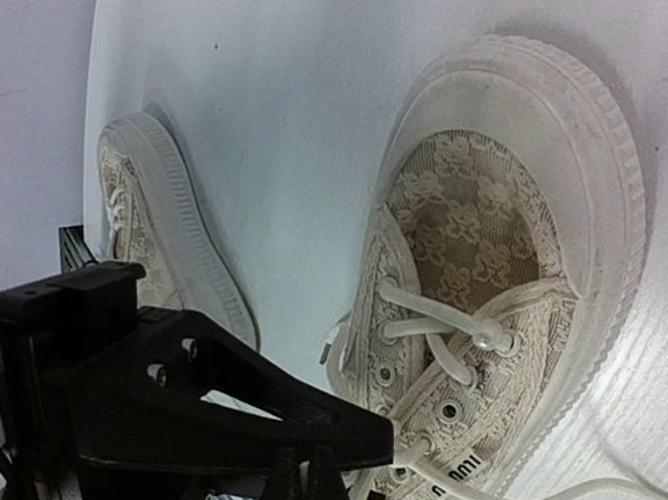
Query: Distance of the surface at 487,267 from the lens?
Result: approx. 6.0 inches
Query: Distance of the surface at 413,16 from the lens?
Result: approx. 7.3 inches
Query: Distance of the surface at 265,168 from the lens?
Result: approx. 11.0 inches
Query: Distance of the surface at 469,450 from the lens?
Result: approx. 5.5 inches
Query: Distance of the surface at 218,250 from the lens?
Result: approx. 13.3 inches
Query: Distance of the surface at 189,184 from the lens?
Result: approx. 13.7 inches
